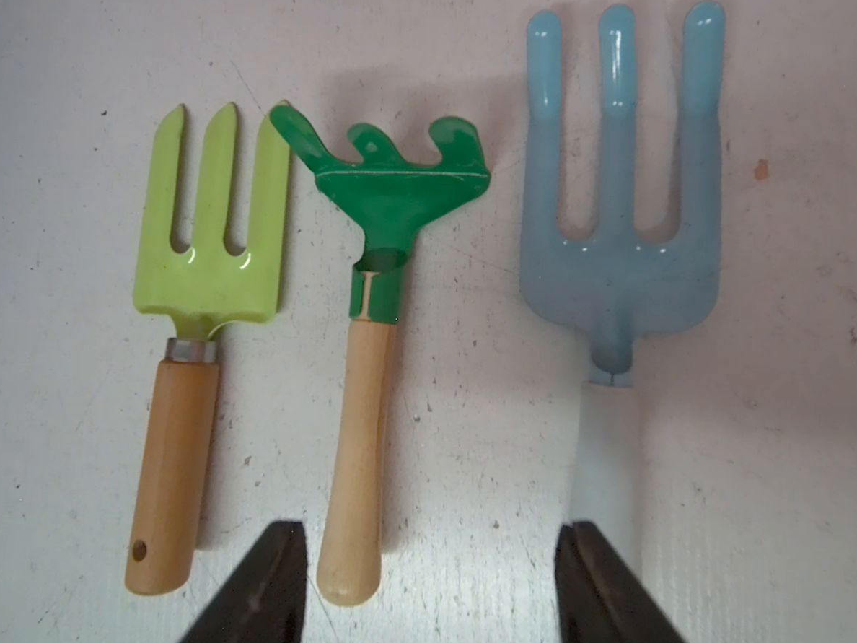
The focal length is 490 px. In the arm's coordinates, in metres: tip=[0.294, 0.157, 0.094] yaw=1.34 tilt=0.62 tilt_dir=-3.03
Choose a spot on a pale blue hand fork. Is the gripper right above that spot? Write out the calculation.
Pale blue hand fork: at (615, 286)
Spot straight below the gripper: (500, 452)
Gap right in the picture ≈ 0.041 m
Gap up in the picture ≈ 0.055 m
Picture right, in the arm's axes = (cos(yaw), sin(yaw)) = (cos(1.34), sin(1.34)) = (0.229, 0.973)
Picture up, in the arm's axes = (-sin(yaw), cos(yaw)) = (-0.973, 0.229)
Move = gap right × picture right + gap up × picture up = 0.041 × (0.229, 0.973) + 0.055 × (-0.973, 0.229) = (-0.044, 0.052) m
Target = tip + move = (0.294, 0.157) + (-0.044, 0.052) = (0.250, 0.209) m
Length of the move = √((-0.044)² + 0.052²) = 0.068 m
Lined up (within 0.02 m)? 0.068 ≥ 0.02, so no
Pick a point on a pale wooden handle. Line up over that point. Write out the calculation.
Pale wooden handle: at (187, 382)
Spot straight below the gripper: (500, 452)
Gap right in the picture ≈ -0.120 m
Gap up in the picture ≈ 0.021 m
Picture right, in the arm's axes = (cos(yaw), sin(yaw)) = (cos(1.34), sin(1.34)) = (0.229, 0.973)
Picture up, in the arm's axes = (-sin(yaw), cos(yaw)) = (-0.973, 0.229)
Move = gap right × picture right + gap up × picture up = -0.120 × (0.229, 0.973) + 0.021 × (-0.973, 0.229) = (-0.048, -0.112) m
Target = tip + move = (0.294, 0.157) + (-0.048, -0.112) = (0.246, 0.045) m
Length of the move = √((-0.048)² + (-0.112)²) = 0.122 m
Lined up before moving (within 0.02 m)? 0.122 ≥ 0.02, so no
